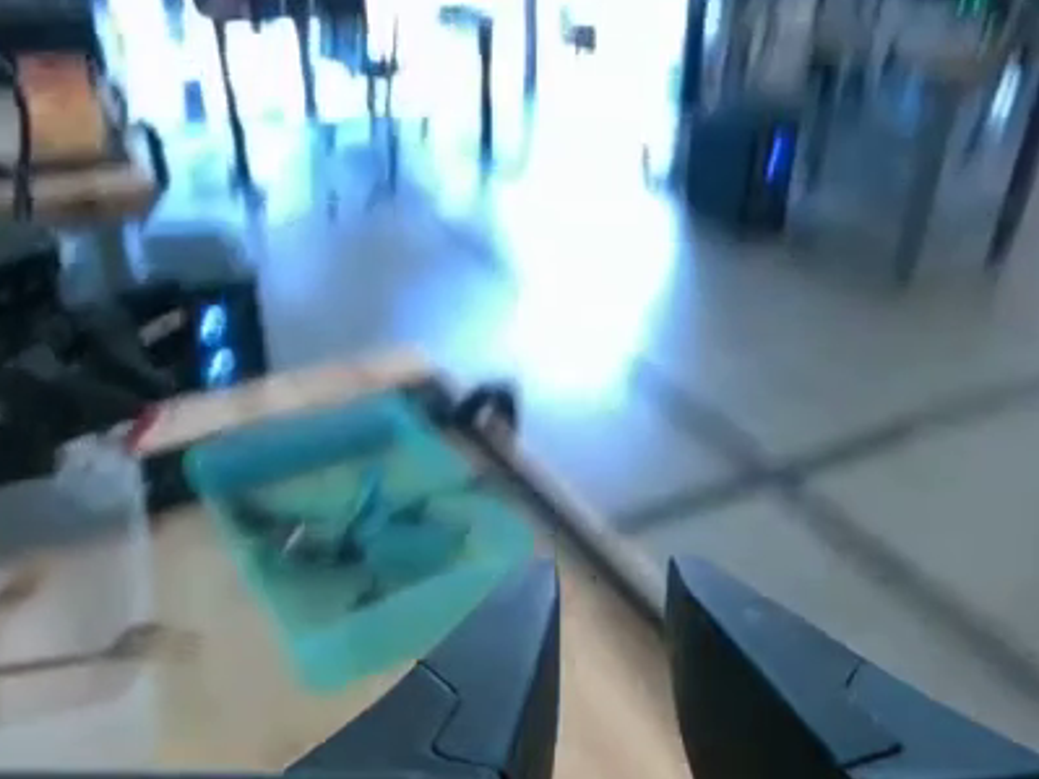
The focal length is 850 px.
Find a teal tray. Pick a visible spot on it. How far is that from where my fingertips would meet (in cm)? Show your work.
Where the fingertips would meet: at (632, 597), depth ≈ 10.9 cm
Teal tray: at (290, 462), depth ≈ 75.1 cm
Ahead = object depth − fingertip depth = 75.1 − 10.9 = 64.2 cm
Right of the fingertips ≈ -24.0 cm
Down from the fingertips ≈ -1.0 cm
Straight-line distance = √(ahead² + right² + down²) = √(64.2² + (-24.0)² + (-1.0)²) = 68.5 cm
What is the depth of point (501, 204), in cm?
410.2
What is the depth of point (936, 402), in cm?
255.1
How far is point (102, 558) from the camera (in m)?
0.671
